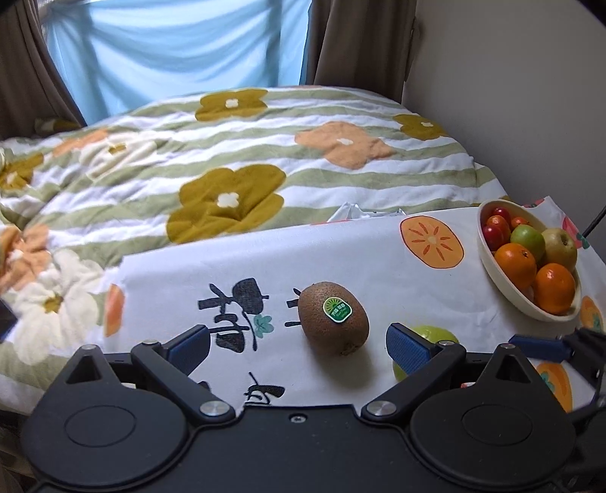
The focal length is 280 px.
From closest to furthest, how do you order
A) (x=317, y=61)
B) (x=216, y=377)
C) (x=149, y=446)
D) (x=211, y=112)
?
(x=149, y=446) → (x=216, y=377) → (x=211, y=112) → (x=317, y=61)

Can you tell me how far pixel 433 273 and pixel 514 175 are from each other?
914mm

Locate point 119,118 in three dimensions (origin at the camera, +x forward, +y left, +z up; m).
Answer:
(0.813, 0.680, 0.550)

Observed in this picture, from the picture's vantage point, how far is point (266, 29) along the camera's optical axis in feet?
3.346

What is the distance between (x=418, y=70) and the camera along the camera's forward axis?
1.066 m

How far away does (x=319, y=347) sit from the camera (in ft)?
0.662

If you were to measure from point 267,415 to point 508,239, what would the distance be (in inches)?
14.03

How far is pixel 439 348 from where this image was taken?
94mm

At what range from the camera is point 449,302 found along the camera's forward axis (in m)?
0.255

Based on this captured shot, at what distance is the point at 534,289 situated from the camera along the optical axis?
9.77 inches

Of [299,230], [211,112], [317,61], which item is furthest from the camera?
[317,61]

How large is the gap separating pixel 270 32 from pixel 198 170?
0.976 metres

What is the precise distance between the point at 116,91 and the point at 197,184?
3.232 ft

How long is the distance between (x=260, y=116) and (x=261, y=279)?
2.579 feet

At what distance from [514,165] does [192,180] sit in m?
1.087

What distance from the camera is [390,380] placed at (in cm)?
20.5

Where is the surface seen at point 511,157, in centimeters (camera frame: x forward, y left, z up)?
(77.6, -80.1, 39.7)

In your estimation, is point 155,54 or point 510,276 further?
point 155,54

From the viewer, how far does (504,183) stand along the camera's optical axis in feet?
2.785

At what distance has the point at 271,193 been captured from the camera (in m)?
0.609

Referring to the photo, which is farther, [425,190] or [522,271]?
[425,190]

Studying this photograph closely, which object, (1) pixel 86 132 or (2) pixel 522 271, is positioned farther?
(1) pixel 86 132

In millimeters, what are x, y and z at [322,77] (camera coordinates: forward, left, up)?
(1173, -121, 918)
